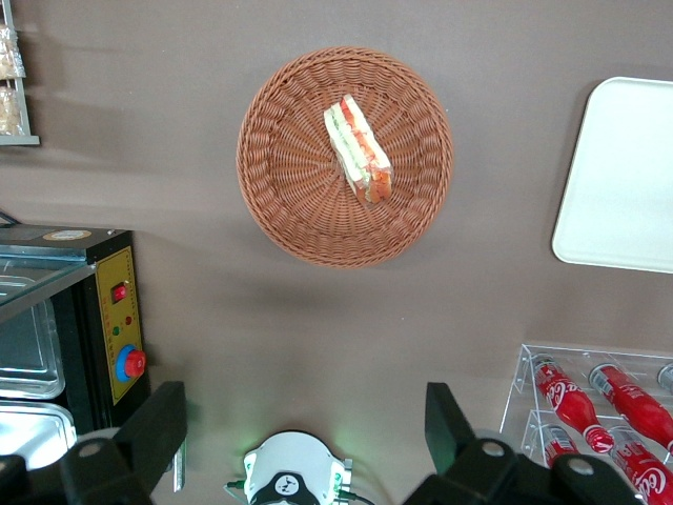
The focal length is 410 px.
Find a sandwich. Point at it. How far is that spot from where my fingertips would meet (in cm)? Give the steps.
Where the fingertips would meet: at (309, 388), depth ≈ 16.3 cm
Sandwich: at (358, 153), depth ≈ 49.4 cm
Forward = object depth - fingertip depth = 49.4 - 16.3 = 33.1 cm
Right of the fingertips ≈ 3.5 cm
Down from the fingertips ≈ -17.9 cm
Straight-line distance = √(forward² + right² + down²) = √(33.1² + 3.5² + (-17.9)²) = 37.8 cm
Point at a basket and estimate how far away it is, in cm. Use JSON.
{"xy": [285, 179], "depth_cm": 60.4}
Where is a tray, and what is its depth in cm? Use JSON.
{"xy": [620, 179], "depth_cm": 59.3}
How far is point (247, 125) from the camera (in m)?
0.544
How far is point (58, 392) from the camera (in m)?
0.596
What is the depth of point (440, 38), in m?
0.550
